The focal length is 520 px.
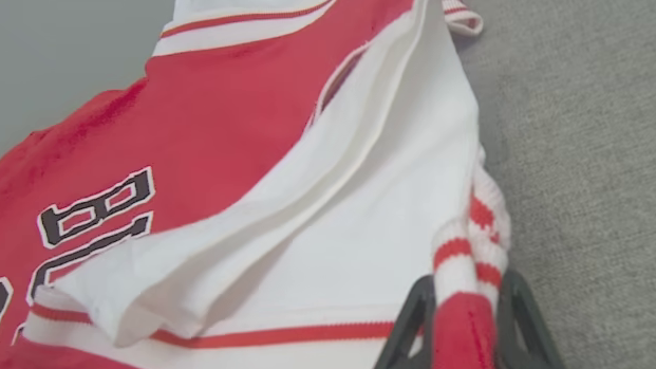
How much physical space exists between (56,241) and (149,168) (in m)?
0.050

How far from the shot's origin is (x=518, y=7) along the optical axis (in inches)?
7.26

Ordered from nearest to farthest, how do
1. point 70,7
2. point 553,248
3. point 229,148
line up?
point 553,248 → point 229,148 → point 70,7

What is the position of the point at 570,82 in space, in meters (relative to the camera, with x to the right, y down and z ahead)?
(0.071, -0.031, 0.145)

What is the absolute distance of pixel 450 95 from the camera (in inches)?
5.25

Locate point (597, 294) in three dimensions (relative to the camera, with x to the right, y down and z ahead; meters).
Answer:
(0.058, 0.023, 0.102)

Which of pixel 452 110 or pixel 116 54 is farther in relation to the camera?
pixel 116 54

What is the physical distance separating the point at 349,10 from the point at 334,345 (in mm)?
152

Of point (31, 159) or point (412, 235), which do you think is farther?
point (31, 159)

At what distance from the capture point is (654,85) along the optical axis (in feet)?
0.420

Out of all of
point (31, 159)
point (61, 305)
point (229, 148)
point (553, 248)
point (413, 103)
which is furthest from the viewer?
point (31, 159)

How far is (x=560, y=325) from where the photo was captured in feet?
0.337

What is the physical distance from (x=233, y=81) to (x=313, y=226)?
127mm

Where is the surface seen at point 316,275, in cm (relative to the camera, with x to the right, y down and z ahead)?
(-0.3, 2.3, 13.3)

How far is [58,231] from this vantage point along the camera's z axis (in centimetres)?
25.4

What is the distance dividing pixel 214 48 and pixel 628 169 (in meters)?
0.204

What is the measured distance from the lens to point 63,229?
252 millimetres

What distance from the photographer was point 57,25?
2.289 ft

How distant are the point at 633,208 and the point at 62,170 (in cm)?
26.8

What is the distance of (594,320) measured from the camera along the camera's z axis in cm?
9.9

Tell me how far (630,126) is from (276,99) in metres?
0.138

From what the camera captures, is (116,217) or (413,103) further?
(116,217)

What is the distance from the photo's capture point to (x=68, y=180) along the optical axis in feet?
0.921
